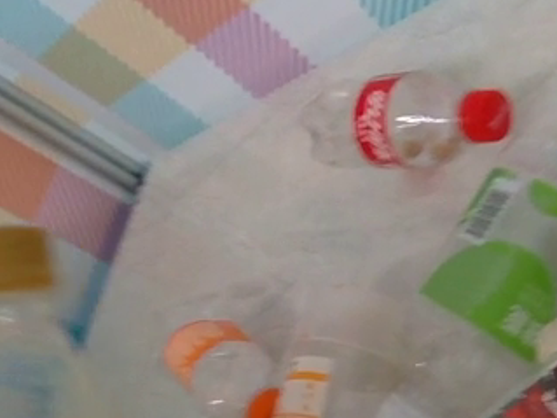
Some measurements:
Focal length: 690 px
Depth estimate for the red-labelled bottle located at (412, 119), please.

~16.3 inches

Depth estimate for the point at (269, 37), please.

~26.1 inches

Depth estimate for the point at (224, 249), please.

~24.1 inches

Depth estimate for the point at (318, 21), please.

~24.9 inches

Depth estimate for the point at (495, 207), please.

~12.2 inches

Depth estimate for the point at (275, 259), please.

~21.3 inches

